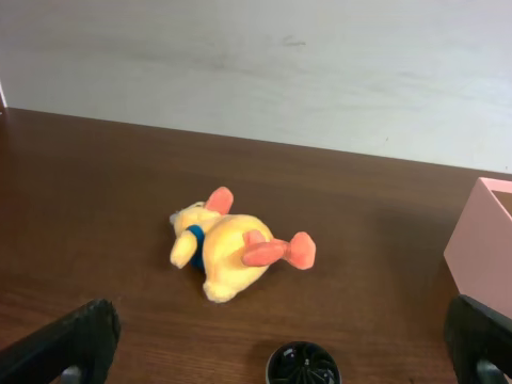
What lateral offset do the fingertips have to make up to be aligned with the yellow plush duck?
The sideways correction needed to align the end effector with the yellow plush duck is 49 mm left.
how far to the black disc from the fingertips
The straight-line distance between the gripper tips and the black disc is 170 mm.
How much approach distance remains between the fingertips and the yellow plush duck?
Projected onto the approach axis, the distance from the fingertips to the yellow plush duck comes to 178 mm.
